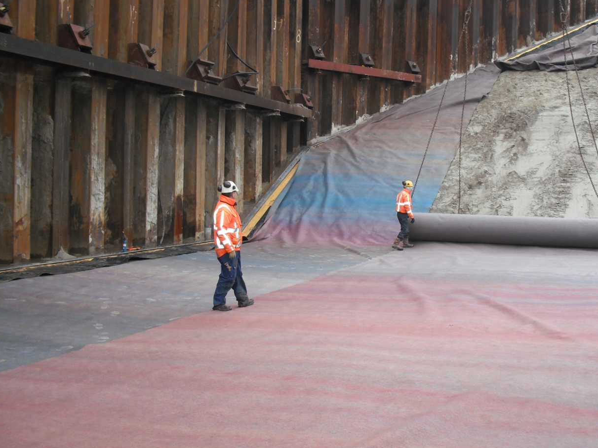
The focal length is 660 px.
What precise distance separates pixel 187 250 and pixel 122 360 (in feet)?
21.2

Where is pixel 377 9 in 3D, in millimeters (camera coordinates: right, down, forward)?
(2306, -6301, 19206)

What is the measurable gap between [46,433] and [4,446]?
0.22m

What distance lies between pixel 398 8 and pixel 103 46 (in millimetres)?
12063

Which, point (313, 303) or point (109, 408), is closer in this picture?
point (109, 408)

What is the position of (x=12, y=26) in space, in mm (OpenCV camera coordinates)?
(-3574, -2459, 8240)

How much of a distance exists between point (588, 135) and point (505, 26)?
27.6 feet

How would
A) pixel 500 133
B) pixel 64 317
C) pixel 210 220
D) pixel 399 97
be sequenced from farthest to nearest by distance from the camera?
pixel 399 97
pixel 500 133
pixel 210 220
pixel 64 317

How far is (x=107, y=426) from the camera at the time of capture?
360cm

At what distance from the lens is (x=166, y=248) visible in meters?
11.3

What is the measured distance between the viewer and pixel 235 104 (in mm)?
13338

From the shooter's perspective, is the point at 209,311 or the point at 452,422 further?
the point at 209,311

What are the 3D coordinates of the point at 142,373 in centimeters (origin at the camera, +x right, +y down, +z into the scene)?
(-106, 102, 452)

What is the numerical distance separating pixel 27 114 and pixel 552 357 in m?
7.09

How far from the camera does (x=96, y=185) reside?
989 centimetres

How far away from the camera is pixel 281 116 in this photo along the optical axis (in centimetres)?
1590

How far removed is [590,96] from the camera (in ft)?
54.8

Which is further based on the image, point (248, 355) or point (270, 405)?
point (248, 355)

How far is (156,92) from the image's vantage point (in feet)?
36.9

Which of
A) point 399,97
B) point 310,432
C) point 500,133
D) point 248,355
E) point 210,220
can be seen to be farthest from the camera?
point 399,97

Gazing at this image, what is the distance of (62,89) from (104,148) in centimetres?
112

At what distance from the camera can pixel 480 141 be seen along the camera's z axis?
52.4 feet

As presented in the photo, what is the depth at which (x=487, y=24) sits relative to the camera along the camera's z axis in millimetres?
21581
